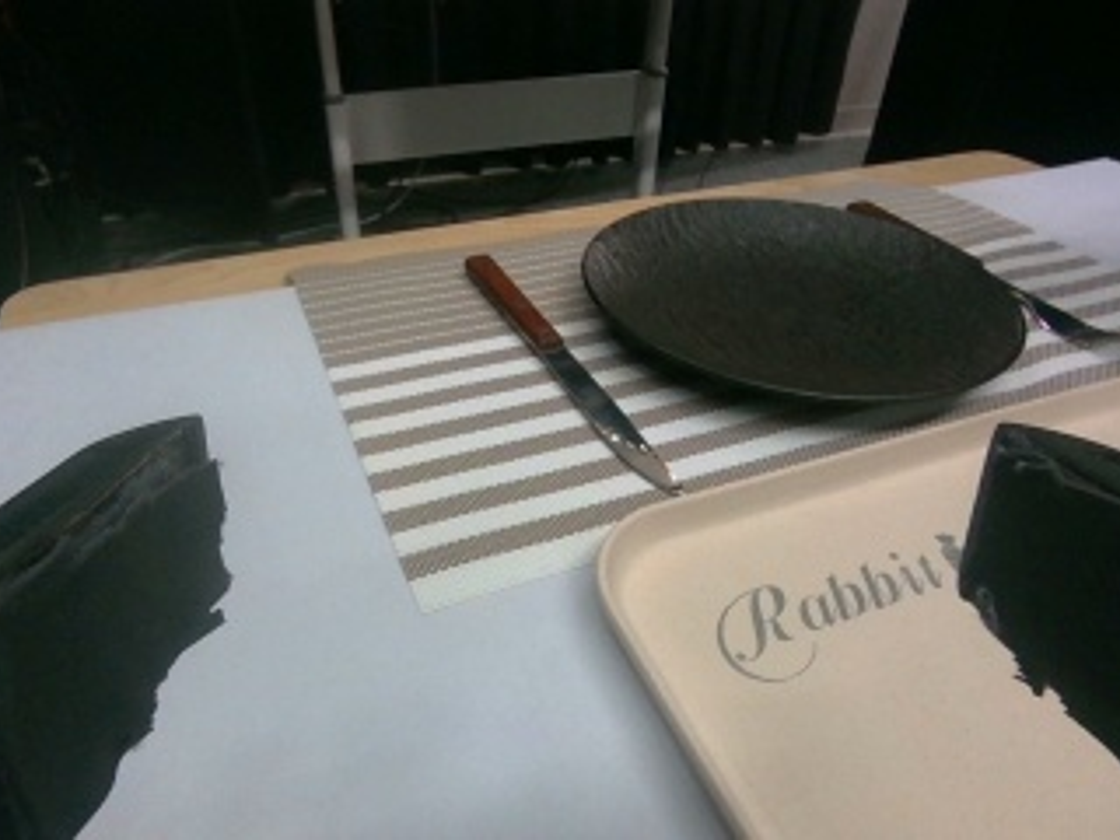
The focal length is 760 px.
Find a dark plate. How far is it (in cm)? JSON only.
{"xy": [799, 299], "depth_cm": 38.8}
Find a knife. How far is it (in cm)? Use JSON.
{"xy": [505, 295], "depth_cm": 38.8}
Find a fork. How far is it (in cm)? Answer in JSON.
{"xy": [1062, 323], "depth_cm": 39.0}
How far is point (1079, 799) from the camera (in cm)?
19.1
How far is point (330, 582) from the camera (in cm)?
24.9
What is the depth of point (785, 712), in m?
0.210
